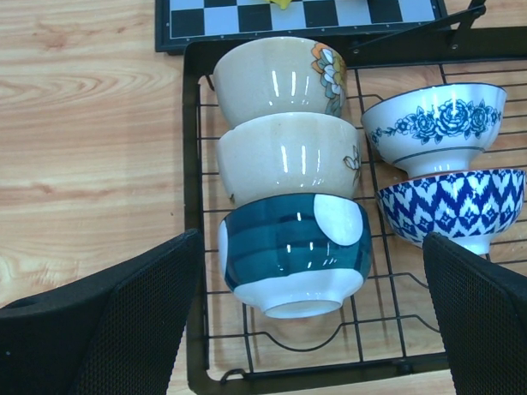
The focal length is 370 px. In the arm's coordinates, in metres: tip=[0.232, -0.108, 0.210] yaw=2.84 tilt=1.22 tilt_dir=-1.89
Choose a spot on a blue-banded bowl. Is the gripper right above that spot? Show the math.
Blue-banded bowl: pixel (294, 236)
Where the gripper would land: (305, 268)
Offset right in the image ≈ -0.007 m
Offset up in the image ≈ 0.019 m
Image right, in the arm's axes = (cos(yaw), sin(yaw)) = (cos(2.84), sin(2.84)) = (-0.955, 0.297)
Image up, in the arm's axes = (-sin(yaw), cos(yaw)) = (-0.297, -0.955)
Move = offset right × image right + offset up × image up = -0.007 × (-0.955, 0.297) + 0.019 × (-0.297, -0.955) = (0.001, -0.020) m
Target = tip + move = (0.232, -0.108) + (0.001, -0.020) = (0.233, -0.128) m
Length of the move = √(0.001² + (-0.020)²) = 0.02002 m
Lined up (within 0.02 m)? 0.02002 ≥ 0.02, so no
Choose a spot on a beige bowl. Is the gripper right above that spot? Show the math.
Beige bowl: pixel (286, 152)
Where the gripper would land: (305, 268)
Offset right in the image ≈ -0.014 m
Offset up in the image ≈ 0.075 m
Image right, in the arm's axes = (cos(yaw), sin(yaw)) = (cos(2.84), sin(2.84)) = (-0.955, 0.297)
Image up, in the arm's axes = (-sin(yaw), cos(yaw)) = (-0.297, -0.955)
Move = offset right × image right + offset up × image up = -0.014 × (-0.955, 0.297) + 0.075 × (-0.297, -0.955) = (-0.009, -0.076) m
Target = tip + move = (0.232, -0.108) + (-0.009, -0.076) = (0.223, -0.184) m
Length of the move = √((-0.009)² + (-0.076)²) = 0.077 m
Lined up (within 0.02 m)? 0.077 ≥ 0.02, so no
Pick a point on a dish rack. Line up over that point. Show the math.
Dish rack: pixel (246, 360)
Where the gripper would land: (305, 268)
Offset right in the image ≈ -0.045 m
Offset up in the image ≈ -0.063 m
Image right, in the arm's axes = (cos(yaw), sin(yaw)) = (cos(2.84), sin(2.84)) = (-0.955, 0.297)
Image up, in the arm's axes = (-sin(yaw), cos(yaw)) = (-0.297, -0.955)
Move = offset right × image right + offset up × image up = -0.045 × (-0.955, 0.297) + (-0.063) × (-0.297, -0.955) = (0.062, 0.047) m
Target = tip + move = (0.232, -0.108) + (0.062, 0.047) = (0.294, -0.061) m
Length of the move = √(0.062² + 0.047²) = 0.078 m
Lined up to begin with (within 0.02 m)? 0.078 ≥ 0.02, so no
